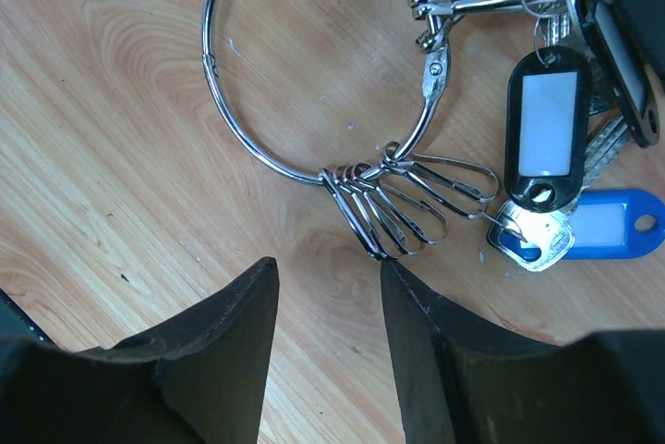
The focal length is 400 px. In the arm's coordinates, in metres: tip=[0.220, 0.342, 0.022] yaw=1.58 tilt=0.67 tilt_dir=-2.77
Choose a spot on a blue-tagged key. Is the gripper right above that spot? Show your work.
Blue-tagged key: at (620, 219)
Spot straight below the gripper: (326, 259)
Offset right in the image ≈ 0.097 m
Offset up in the image ≈ 0.023 m
Image right, in the arm's axes = (cos(yaw), sin(yaw)) = (cos(1.58), sin(1.58)) = (-0.009, 1.000)
Image up, in the arm's axes = (-sin(yaw), cos(yaw)) = (-1.000, -0.009)
Move = offset right × image right + offset up × image up = 0.097 × (-0.009, 1.000) + 0.023 × (-1.000, -0.009) = (-0.024, 0.097) m
Target = tip + move = (0.220, 0.342) + (-0.024, 0.097) = (0.196, 0.439) m
Length of the move = √((-0.024)² + 0.097²) = 0.100 m
Lined up (within 0.02 m)? 0.100 ≥ 0.02, so no
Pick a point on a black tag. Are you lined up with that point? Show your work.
Black tag: at (550, 88)
Spot straight below the gripper: (326, 259)
Offset right in the image ≈ 0.072 m
Offset up in the image ≈ 0.061 m
Image right, in the arm's axes = (cos(yaw), sin(yaw)) = (cos(1.58), sin(1.58)) = (-0.009, 1.000)
Image up, in the arm's axes = (-sin(yaw), cos(yaw)) = (-1.000, -0.009)
Move = offset right × image right + offset up × image up = 0.072 × (-0.009, 1.000) + 0.061 × (-1.000, -0.009) = (-0.062, 0.071) m
Target = tip + move = (0.220, 0.342) + (-0.062, 0.071) = (0.158, 0.413) m
Length of the move = √((-0.062)² + 0.071²) = 0.094 m
Lined up (within 0.02 m)? 0.094 ≥ 0.02, so no
